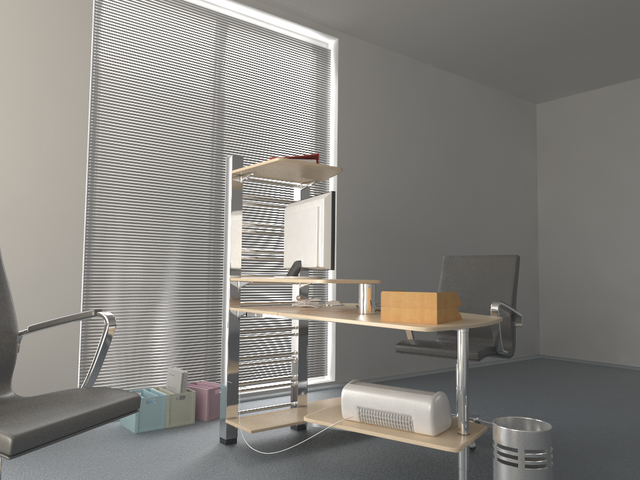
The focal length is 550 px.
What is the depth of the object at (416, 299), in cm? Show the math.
Edge pixels: (381, 299), (460, 300)
True size ≈ 31.8 cm
Size in pixels = √((460 − 381)² + (300 − 299)²) = 79 px
Depth = focal length × true size / size in pixels = 550 × 31.8 / 79 = 221.4 cm
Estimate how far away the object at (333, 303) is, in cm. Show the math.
Edge pixels: (323, 304), (342, 304)
True size ≈ 11.2 cm
Size in pixels = 342 − 323 = 19 px
Depth = focal length × true size / size in pixels = 550 × 11.2 / 19 = 324.2 cm
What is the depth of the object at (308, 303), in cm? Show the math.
Edge pixels: (296, 302), (323, 302)
True size ≈ 15.9 cm
Size in pixels = 323 − 296 = 27 px
Depth = focal length × true size / size in pixels = 550 × 15.9 / 27 = 323.9 cm
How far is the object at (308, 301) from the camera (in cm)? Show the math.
Edge pixels: (295, 298), (323, 302)
True size ≈ 15.9 cm
Size in pixels = √((323 − 295)² + (302 − 298)²) = 28 px
Depth = focal length × true size / size in pixels = 550 × 15.9 / 28 = 312.3 cm
